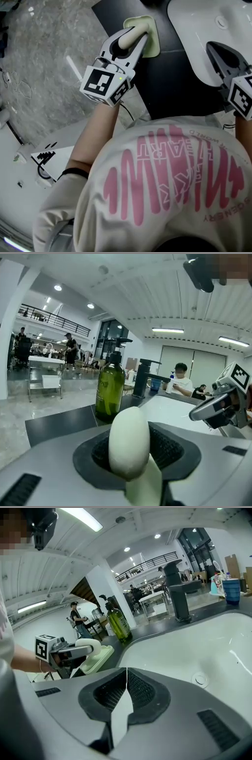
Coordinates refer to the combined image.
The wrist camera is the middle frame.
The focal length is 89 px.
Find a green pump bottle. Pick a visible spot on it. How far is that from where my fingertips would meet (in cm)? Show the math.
Where the fingertips would meet: pixel (140, 418), depth ≈ 11.0 cm
Green pump bottle: pixel (110, 387), depth ≈ 17.6 cm
Forward = object depth - fingertip depth = 17.6 - 11.0 = 6.6 cm
Right of the fingertips ≈ -5.6 cm
Down from the fingertips ≈ -3.4 cm
Total distance = √(forward² + right² + down²) = √(6.6² + (-5.6)² + (-3.4)²) = 9.3 cm
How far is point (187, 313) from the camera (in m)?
2.129
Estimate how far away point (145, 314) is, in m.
2.772
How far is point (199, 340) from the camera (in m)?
3.442
